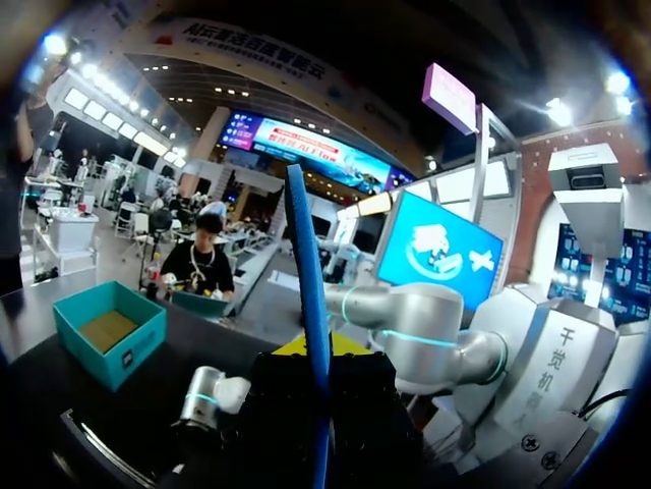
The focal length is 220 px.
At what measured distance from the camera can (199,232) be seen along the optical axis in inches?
54.17

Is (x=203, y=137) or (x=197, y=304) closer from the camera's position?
(x=197, y=304)

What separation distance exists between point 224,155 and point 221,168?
0.507 metres

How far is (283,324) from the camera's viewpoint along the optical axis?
2927 millimetres

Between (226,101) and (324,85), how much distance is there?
3.372 m

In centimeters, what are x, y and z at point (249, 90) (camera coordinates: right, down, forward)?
(-212.0, -454.9, 465.0)

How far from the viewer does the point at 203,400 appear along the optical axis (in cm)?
34.9

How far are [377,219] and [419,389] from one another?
20.657 feet

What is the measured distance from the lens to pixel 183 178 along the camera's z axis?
217.58 inches

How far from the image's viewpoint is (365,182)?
6426 millimetres

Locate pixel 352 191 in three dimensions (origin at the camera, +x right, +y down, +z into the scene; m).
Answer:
(0.911, -1.866, 6.673)

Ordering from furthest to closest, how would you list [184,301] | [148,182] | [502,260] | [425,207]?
[148,182] → [502,260] → [425,207] → [184,301]

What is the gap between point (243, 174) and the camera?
6.274 m

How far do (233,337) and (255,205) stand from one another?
6087 millimetres

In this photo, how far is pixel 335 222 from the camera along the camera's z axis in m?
6.768

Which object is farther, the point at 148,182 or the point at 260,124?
the point at 260,124

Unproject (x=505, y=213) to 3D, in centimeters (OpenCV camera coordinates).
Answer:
(235.6, -46.9, 203.8)

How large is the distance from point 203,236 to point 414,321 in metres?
1.499

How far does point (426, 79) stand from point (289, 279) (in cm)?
260.5

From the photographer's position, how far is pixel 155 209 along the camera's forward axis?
6.993 feet

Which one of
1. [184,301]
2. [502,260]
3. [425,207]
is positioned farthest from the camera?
[502,260]

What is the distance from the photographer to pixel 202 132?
552.9 centimetres

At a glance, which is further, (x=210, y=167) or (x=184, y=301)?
(x=210, y=167)
